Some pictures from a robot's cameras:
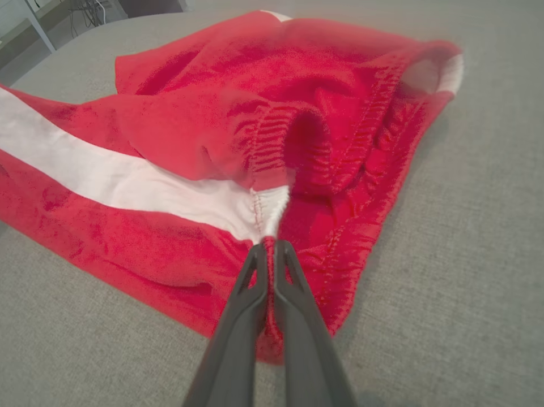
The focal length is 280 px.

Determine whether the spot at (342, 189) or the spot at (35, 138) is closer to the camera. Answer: the spot at (342, 189)
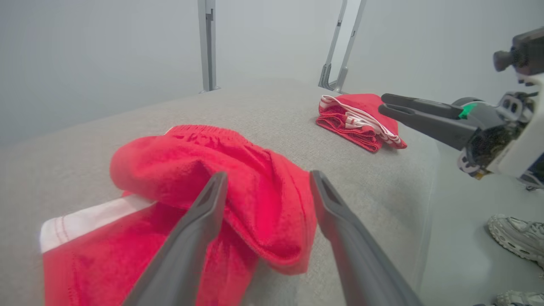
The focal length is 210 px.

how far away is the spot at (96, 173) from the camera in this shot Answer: around 222 mm
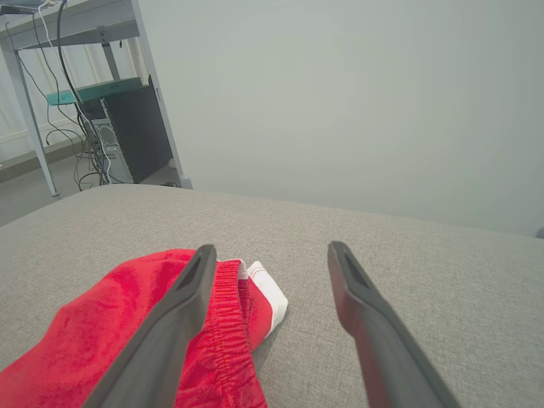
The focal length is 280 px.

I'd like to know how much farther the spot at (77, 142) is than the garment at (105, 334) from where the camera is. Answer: around 1816 mm
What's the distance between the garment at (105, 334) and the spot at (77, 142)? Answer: around 2270 mm
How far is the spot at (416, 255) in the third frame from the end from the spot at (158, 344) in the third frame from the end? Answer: around 131 mm
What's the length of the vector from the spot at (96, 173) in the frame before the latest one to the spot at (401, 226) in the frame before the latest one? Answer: around 352 mm
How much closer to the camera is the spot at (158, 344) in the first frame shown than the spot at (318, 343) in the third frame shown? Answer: 63 mm
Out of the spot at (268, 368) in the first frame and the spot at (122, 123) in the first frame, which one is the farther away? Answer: the spot at (122, 123) in the first frame
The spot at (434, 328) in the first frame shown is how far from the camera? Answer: around 108 mm
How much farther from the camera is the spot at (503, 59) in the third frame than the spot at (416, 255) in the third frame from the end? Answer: 338 mm
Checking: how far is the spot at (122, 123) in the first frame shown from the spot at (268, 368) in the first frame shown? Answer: around 177 mm
